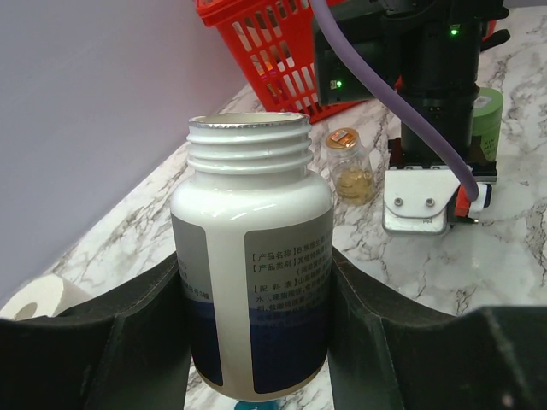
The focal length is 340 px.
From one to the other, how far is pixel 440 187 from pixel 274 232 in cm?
17.4

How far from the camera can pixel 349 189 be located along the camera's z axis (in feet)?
1.362

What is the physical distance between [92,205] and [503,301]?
658 millimetres

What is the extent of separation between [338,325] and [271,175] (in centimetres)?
5.1

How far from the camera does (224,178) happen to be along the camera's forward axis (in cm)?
8.6

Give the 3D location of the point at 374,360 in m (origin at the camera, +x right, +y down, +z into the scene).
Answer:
(0.019, 0.029, 0.064)

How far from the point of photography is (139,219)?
1.951ft

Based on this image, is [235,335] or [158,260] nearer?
[235,335]

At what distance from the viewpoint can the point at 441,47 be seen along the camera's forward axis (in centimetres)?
23.0

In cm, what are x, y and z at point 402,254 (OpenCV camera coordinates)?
(14.0, 5.1, 37.0)

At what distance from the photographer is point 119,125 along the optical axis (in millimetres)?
629

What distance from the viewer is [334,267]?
110 millimetres

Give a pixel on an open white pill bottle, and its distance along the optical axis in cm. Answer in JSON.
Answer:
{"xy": [250, 256], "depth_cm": 8.5}

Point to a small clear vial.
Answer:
(350, 166)

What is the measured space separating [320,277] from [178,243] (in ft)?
0.139

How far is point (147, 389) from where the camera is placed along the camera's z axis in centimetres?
8.4

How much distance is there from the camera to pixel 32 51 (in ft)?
1.662

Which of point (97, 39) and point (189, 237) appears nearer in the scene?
point (189, 237)

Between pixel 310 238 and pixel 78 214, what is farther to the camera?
pixel 78 214
